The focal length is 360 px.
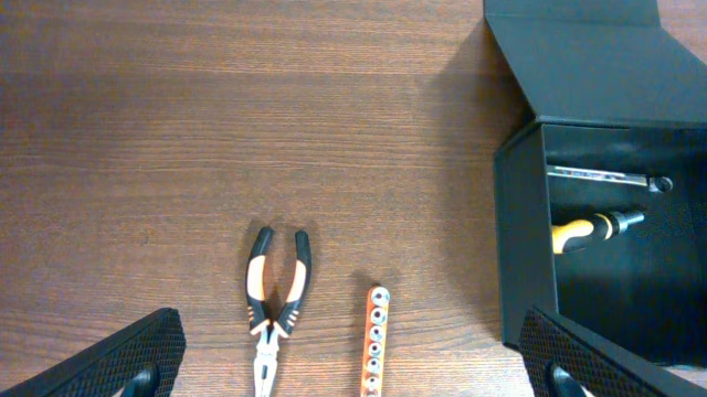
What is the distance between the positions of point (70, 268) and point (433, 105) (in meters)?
0.378

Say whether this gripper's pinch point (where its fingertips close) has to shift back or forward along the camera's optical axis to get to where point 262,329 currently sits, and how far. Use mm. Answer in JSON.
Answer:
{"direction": "forward", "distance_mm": 204}

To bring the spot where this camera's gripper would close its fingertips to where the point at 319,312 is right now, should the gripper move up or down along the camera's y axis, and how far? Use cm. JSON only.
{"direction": "down", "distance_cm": 6.8}

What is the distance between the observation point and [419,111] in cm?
37.0

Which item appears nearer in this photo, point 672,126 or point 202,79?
point 672,126

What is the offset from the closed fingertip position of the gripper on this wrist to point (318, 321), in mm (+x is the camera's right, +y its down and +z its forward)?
(-31, 75, 223)

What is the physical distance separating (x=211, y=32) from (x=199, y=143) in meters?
0.128

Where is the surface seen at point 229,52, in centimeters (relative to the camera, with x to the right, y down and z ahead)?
(-13.3, -15.5, 37.7)

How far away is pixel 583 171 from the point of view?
35.1 cm

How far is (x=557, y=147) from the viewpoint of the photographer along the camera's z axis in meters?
0.327

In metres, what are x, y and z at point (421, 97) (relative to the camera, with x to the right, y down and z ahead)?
(0.069, -0.106, 0.374)

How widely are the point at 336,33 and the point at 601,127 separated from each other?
27.0cm

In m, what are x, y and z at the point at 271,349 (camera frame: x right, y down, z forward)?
(-0.070, 0.126, 0.299)

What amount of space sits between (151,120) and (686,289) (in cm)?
54.4

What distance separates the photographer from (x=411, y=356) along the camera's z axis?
1.035 ft

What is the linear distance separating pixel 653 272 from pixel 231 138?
430 mm

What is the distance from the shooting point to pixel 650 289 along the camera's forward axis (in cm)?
33.7

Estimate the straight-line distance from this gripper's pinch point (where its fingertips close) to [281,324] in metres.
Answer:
0.226

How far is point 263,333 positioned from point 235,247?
82 mm

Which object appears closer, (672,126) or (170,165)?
(672,126)

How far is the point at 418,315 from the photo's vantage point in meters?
0.324

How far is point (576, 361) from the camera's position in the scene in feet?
0.238

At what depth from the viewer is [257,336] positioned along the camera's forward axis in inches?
12.31

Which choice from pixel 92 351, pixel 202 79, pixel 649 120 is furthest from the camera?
pixel 202 79

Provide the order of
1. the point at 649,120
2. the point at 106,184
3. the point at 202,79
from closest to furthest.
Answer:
1. the point at 649,120
2. the point at 106,184
3. the point at 202,79

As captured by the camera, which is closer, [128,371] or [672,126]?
[128,371]

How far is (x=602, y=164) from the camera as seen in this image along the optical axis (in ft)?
1.183
